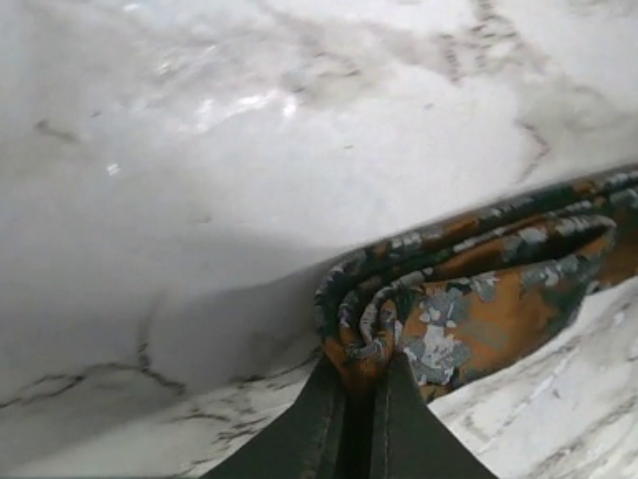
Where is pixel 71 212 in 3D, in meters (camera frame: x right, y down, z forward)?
(-0.039, -0.004, 0.110)

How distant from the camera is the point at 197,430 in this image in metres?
0.149

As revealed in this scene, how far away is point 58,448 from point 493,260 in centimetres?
10.4

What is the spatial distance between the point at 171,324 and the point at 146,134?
39 mm

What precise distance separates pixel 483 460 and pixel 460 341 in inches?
4.16

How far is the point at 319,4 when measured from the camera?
11.4 centimetres

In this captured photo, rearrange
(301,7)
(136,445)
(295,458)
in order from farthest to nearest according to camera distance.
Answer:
(136,445) → (301,7) → (295,458)

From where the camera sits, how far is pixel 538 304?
161 mm

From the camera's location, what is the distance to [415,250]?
15.2cm

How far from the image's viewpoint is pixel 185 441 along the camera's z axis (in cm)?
14.9

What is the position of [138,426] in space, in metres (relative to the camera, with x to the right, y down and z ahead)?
(-0.038, 0.040, 0.139)

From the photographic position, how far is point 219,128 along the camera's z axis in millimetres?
116

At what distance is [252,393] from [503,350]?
6.4 cm

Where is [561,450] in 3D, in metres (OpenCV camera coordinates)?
(0.108, 0.094, 0.274)

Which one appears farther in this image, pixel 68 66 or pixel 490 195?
pixel 490 195

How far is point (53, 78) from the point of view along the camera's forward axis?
0.326 ft

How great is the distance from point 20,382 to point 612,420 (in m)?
0.265

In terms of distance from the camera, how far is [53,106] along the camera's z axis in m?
0.101

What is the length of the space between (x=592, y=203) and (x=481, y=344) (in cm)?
5.6

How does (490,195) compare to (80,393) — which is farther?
(490,195)

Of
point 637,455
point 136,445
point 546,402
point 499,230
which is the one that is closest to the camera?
point 136,445

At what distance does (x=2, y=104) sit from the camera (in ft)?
0.321

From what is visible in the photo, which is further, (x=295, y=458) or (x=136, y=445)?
(x=136, y=445)
